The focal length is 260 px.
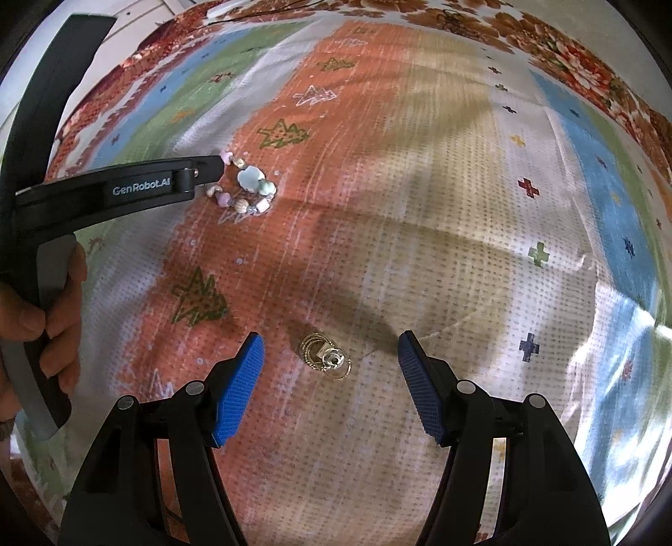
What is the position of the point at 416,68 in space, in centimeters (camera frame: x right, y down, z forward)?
(8.8, -22.4, 20.2)

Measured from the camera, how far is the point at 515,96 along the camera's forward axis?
18.5 cm

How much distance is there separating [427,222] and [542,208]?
9.4 cm

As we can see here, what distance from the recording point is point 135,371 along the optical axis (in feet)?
0.38

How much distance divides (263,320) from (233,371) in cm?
4.4

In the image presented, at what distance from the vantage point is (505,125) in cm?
16.4

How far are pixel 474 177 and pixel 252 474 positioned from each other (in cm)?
22.0

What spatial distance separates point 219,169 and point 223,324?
0.10 m

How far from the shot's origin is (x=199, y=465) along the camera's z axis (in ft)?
0.14

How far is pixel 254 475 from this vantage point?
9.7 cm

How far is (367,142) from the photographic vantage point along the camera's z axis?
16.2cm

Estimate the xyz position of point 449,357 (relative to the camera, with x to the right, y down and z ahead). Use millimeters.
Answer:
(56, 40, 112)

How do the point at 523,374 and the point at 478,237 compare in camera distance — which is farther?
the point at 478,237

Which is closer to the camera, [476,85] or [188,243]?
[188,243]

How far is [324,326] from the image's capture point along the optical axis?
0.407ft

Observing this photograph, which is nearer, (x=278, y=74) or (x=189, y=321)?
(x=189, y=321)

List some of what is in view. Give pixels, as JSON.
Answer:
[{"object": "small gold chain necklace", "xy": [325, 357]}]

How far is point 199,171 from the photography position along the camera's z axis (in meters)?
0.13
